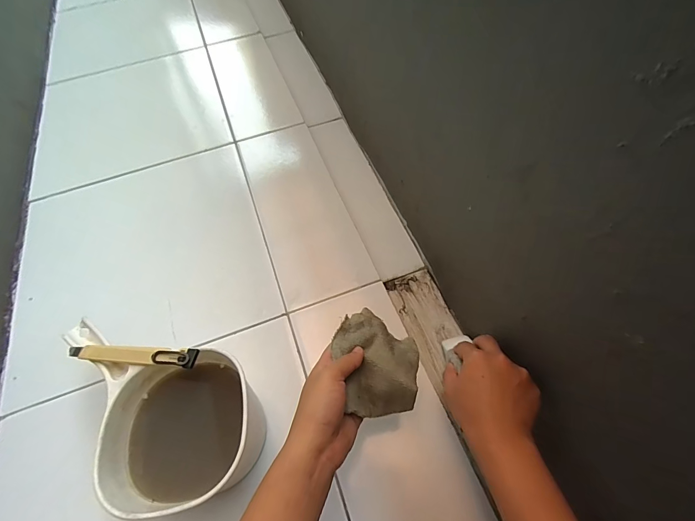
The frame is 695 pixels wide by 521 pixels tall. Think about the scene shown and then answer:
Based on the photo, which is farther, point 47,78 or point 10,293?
point 47,78

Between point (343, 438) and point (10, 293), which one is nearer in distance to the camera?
point (343, 438)

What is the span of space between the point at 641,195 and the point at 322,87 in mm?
727

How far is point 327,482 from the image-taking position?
11.00 inches

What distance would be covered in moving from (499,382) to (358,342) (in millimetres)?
138

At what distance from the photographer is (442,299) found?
52.5 cm

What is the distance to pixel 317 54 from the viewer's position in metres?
0.839

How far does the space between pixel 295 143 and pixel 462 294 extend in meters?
0.447

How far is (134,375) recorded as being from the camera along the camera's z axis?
0.369 metres

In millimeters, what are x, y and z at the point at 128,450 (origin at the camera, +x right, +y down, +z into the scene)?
(-233, 202, 370)

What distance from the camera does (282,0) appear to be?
102.5 centimetres

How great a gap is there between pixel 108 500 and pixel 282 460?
0.174 m

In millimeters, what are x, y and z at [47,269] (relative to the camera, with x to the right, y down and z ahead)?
(-512, 15, 593)

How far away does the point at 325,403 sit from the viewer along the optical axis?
0.289m

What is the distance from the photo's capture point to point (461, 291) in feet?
1.554

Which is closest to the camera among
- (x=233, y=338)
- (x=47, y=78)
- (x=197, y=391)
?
(x=197, y=391)

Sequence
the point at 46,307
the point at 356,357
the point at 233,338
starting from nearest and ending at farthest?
the point at 356,357 → the point at 233,338 → the point at 46,307

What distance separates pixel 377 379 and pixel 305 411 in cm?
8.1

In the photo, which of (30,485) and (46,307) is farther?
(46,307)

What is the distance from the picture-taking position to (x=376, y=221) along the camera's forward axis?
596 millimetres

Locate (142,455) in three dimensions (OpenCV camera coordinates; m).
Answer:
(-0.228, 0.216, 0.386)

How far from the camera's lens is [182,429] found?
0.419 m

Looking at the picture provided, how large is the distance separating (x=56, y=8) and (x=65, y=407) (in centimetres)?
131.7
